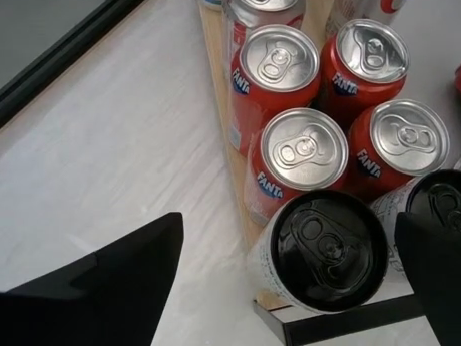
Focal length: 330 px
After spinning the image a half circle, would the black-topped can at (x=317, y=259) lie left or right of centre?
left
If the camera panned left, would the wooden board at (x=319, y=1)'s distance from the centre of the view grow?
yes
